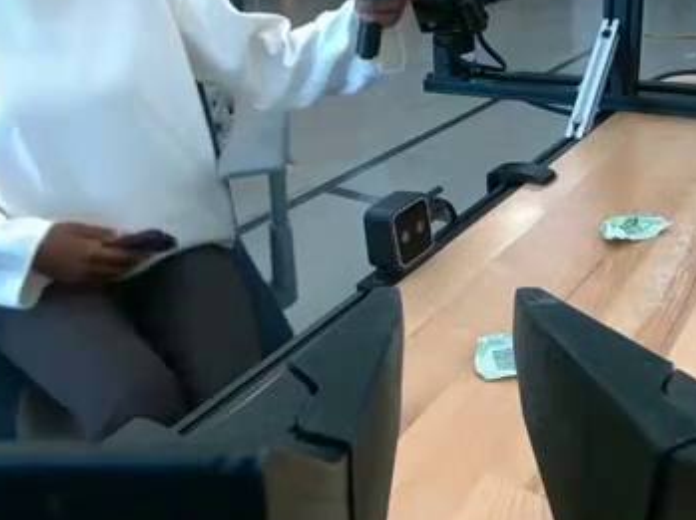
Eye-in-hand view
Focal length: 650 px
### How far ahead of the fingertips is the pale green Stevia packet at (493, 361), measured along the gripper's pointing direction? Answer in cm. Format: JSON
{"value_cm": 21.1}

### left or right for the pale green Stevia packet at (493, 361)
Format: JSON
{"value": "right"}

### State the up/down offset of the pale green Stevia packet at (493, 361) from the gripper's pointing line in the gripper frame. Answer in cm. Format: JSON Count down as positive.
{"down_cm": 15.5}

